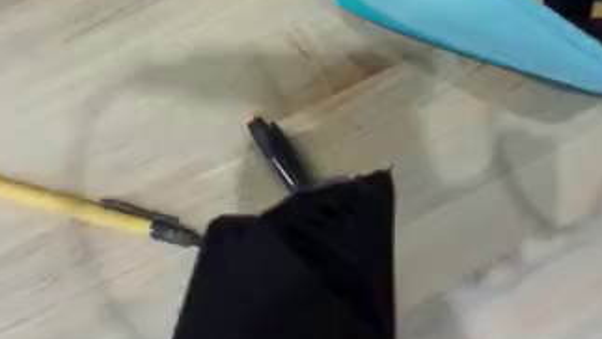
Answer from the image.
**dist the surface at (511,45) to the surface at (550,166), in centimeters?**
about 10.6 cm

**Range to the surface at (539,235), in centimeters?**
about 41.7 cm

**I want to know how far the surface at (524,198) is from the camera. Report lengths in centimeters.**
about 41.5 cm

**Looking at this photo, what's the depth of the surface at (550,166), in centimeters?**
about 41.4 cm

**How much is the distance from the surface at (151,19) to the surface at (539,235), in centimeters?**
about 26.9 cm

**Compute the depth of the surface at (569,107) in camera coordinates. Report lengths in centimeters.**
about 41.2 cm

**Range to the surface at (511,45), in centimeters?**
about 34.5 cm

